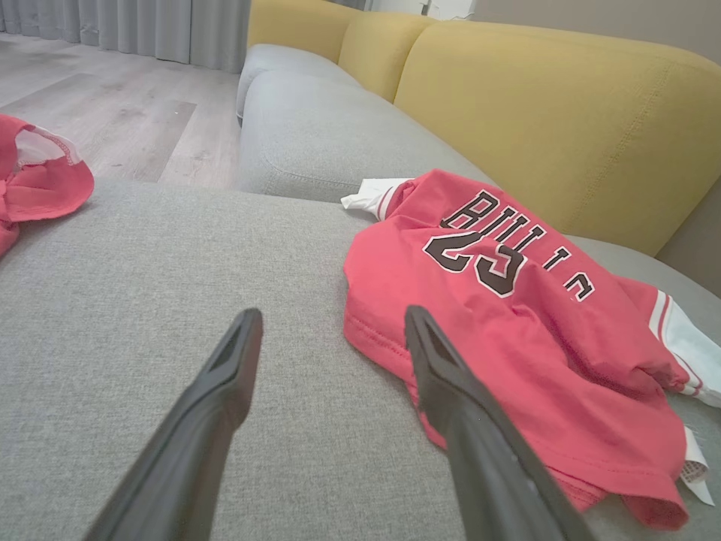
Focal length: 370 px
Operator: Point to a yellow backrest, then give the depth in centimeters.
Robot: x=564, y=112, 78.2 cm
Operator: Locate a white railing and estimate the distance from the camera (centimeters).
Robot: No white railing in view, so I can't say.
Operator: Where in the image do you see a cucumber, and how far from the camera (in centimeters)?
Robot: I can't find the cucumber in this picture.
